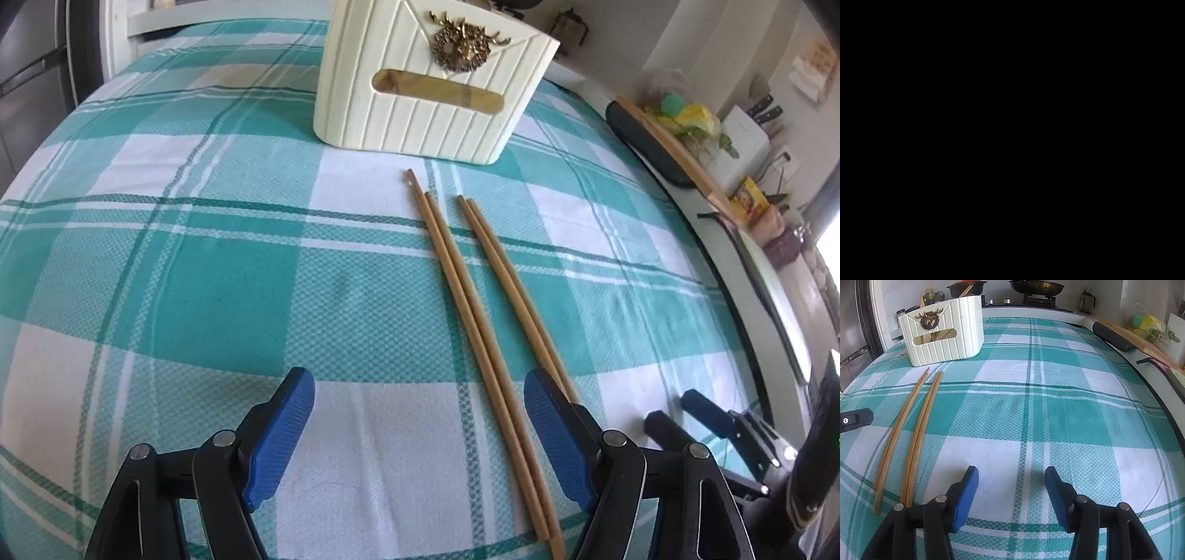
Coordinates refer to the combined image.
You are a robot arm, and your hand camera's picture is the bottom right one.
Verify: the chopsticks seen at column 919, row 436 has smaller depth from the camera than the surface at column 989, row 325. yes
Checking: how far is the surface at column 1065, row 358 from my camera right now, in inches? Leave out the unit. 10.8
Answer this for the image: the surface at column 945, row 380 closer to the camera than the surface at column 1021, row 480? no
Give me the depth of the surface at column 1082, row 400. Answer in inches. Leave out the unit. 7.4
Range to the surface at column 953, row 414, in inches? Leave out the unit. 6.7
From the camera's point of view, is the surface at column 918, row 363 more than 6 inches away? yes
